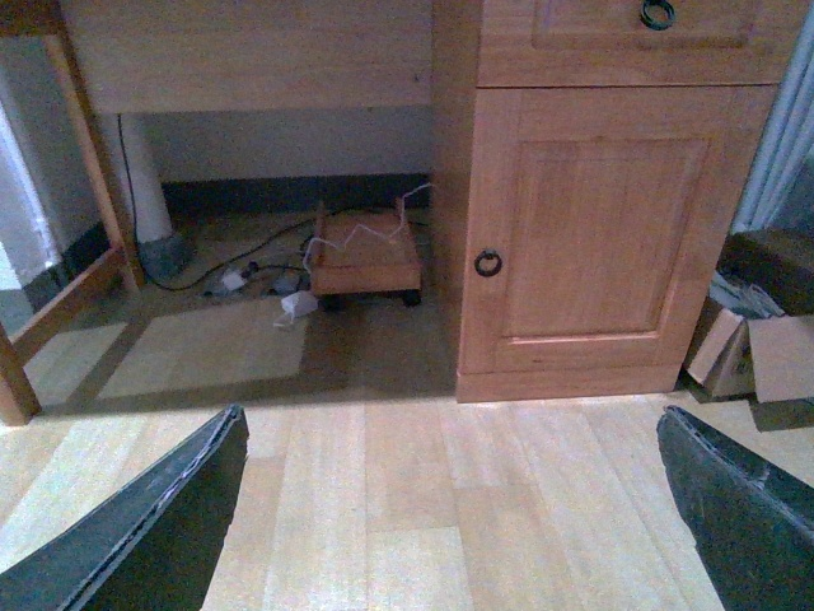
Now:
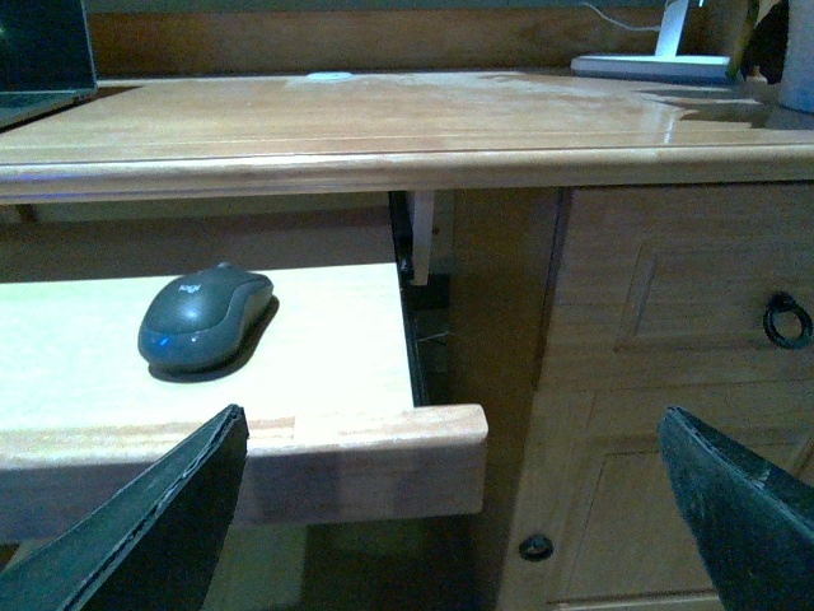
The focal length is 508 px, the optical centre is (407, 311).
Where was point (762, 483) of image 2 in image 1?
on the gripper
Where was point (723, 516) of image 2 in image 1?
on the gripper
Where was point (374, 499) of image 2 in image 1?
moved
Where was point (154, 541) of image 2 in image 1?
on the gripper
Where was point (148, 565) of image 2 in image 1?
on the gripper
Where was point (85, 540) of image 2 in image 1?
on the gripper
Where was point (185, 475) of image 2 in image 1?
on the gripper
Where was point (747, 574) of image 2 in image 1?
on the gripper
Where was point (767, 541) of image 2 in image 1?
on the gripper
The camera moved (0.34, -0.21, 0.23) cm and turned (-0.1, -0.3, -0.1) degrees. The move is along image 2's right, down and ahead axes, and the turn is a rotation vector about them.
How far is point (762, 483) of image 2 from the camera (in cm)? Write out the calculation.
In image 1: it moves with the camera, so can't triangulate
Estimated depth ≈ 7.7 cm
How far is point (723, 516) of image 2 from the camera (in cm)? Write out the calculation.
In image 1: it moves with the camera, so can't triangulate
Estimated depth ≈ 8.3 cm
